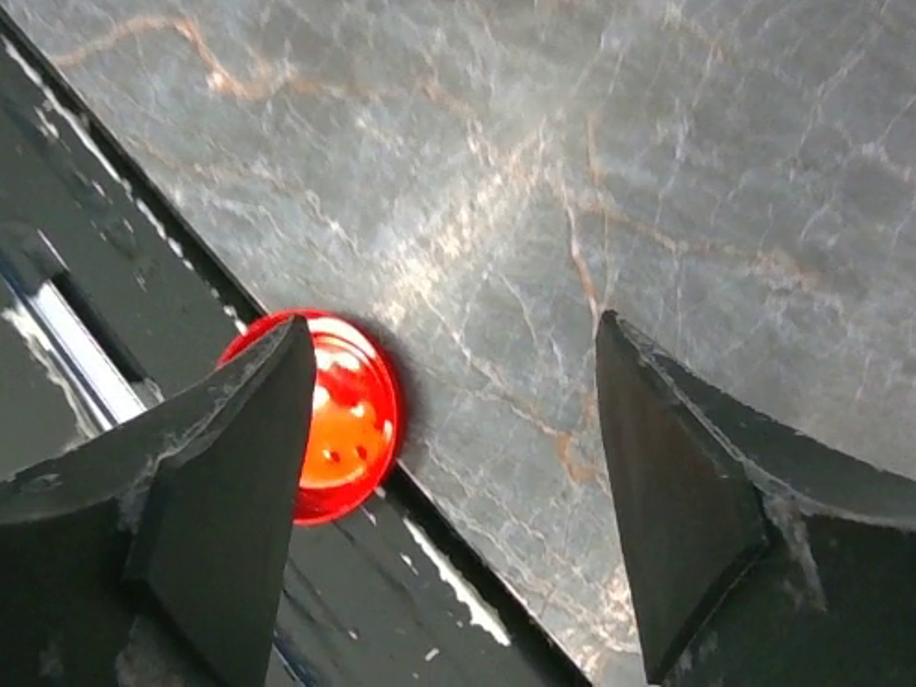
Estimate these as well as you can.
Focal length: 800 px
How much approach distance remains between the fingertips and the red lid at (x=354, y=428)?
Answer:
Around 0.03m forward.
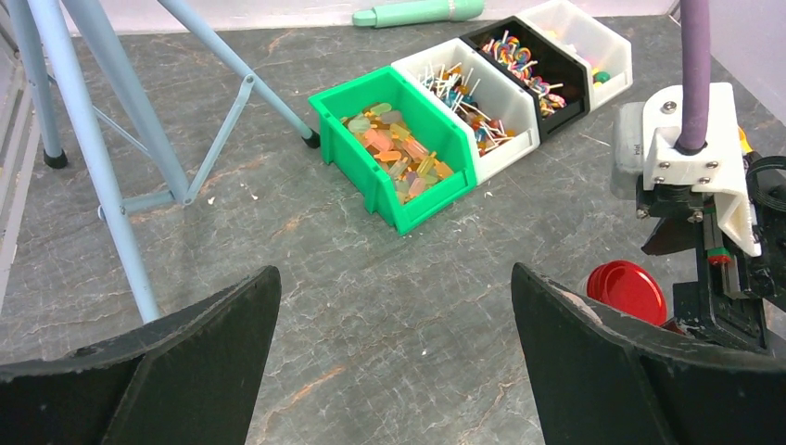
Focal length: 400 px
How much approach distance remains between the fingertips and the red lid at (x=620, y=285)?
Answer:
Around 0.08m forward.
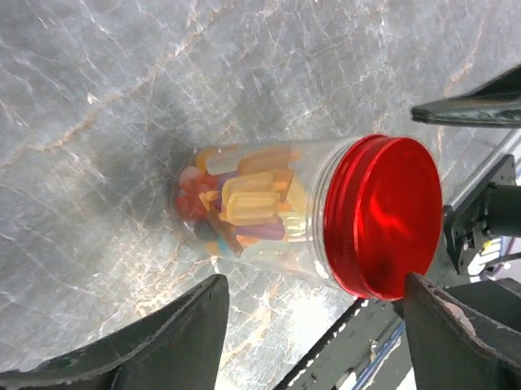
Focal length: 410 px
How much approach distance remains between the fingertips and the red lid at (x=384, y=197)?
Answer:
Around 0.02m forward.
